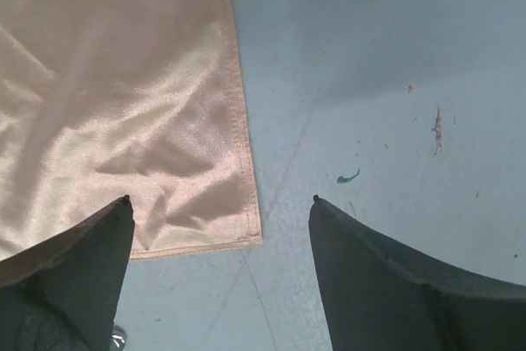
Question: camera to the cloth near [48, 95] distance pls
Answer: Depth: 20.0cm.

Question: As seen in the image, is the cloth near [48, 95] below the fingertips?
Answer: No.

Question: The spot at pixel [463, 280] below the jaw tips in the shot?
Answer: Yes.

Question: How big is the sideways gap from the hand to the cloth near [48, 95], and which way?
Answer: From here, 9.2cm left.

